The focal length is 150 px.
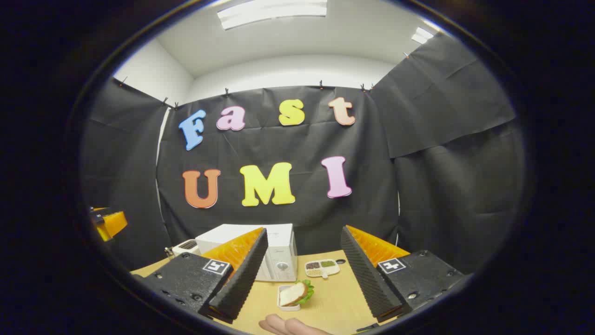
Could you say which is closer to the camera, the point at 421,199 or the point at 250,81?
the point at 421,199

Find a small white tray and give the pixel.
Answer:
(289,308)

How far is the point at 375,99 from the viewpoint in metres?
1.044

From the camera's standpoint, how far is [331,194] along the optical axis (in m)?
0.932

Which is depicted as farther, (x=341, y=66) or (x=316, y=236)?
(x=341, y=66)

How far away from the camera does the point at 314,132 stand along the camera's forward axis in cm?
101.5

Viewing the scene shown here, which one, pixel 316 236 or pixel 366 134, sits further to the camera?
pixel 366 134

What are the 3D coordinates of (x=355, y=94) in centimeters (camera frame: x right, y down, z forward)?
(50.0, -75.9, 109.4)

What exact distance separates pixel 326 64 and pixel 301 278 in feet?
7.728

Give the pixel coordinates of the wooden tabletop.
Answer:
(335, 298)

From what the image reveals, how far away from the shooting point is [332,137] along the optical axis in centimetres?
101.0

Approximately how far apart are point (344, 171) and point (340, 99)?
2.257 ft

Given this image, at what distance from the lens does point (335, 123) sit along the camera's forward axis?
102.7 centimetres

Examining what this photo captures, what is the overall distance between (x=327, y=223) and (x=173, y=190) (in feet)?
3.618

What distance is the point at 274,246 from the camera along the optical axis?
47.9cm

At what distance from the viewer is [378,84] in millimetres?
953

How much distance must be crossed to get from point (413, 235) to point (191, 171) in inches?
62.43

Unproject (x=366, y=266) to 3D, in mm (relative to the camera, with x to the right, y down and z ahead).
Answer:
(45, 75, 73)

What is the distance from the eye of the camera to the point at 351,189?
0.940 meters
